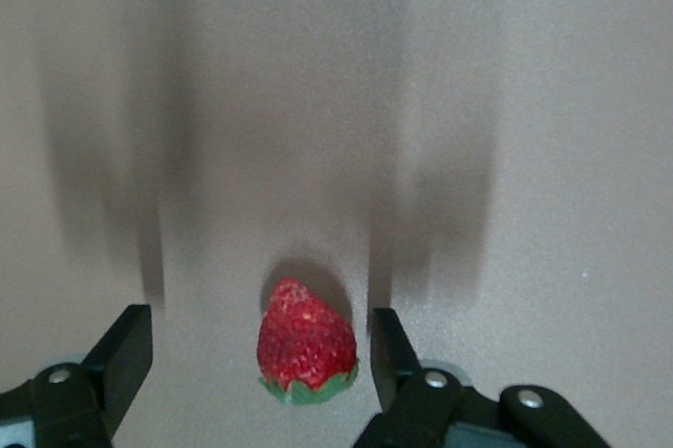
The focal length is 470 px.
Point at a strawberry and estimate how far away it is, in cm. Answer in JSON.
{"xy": [306, 346], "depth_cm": 13.3}
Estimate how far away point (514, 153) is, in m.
0.137
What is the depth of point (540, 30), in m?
0.130
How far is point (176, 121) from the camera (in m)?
0.149
